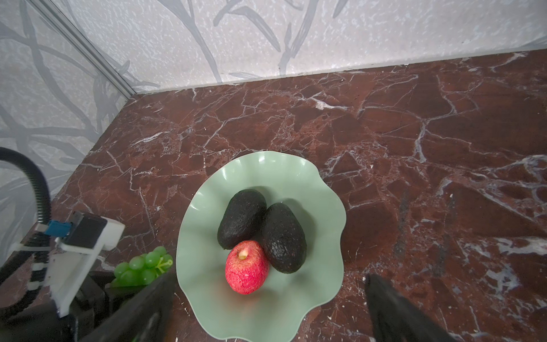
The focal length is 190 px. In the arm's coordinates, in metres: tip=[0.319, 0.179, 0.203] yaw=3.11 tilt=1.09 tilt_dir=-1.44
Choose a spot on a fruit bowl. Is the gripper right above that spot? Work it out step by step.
Fruit bowl: at (263, 316)
Going straight down, the gripper lands at: (303, 298)
Error right in the picture ≈ -0.050 m
Error up in the picture ≈ -0.015 m
Picture right, in the arm's axes = (cos(yaw), sin(yaw)) = (cos(3.11), sin(3.11)) = (-1.000, 0.032)
Picture up, in the arm's axes = (-sin(yaw), cos(yaw)) = (-0.032, -1.000)
Move = error right * picture right + error up * picture up = -0.050 * (-1.000, 0.032) + (-0.015) * (-0.032, -1.000) = (0.050, 0.013) m
New position = tip + move = (0.319, 0.179) + (0.050, 0.013) = (0.369, 0.192) m
Length of the move = sqrt(0.050^2 + 0.013^2) = 0.052 m
Lined up (within 0.02 m)? 0.052 >= 0.02, so no
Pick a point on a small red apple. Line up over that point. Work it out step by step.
Small red apple: at (248, 266)
Going straight down, the gripper lands at: (303, 298)
Error right in the picture ≈ -0.064 m
Error up in the picture ≈ 0.033 m
Picture right, in the arm's axes = (cos(yaw), sin(yaw)) = (cos(3.11), sin(3.11)) = (-1.000, 0.032)
Picture up, in the arm's axes = (-sin(yaw), cos(yaw)) = (-0.032, -1.000)
Move = error right * picture right + error up * picture up = -0.064 * (-1.000, 0.032) + 0.033 * (-0.032, -1.000) = (0.063, -0.035) m
New position = tip + move = (0.319, 0.179) + (0.063, -0.035) = (0.382, 0.144) m
Length of the move = sqrt(0.063^2 + (-0.035)^2) = 0.072 m
Lined up already (within 0.02 m)? 0.072 >= 0.02, so no
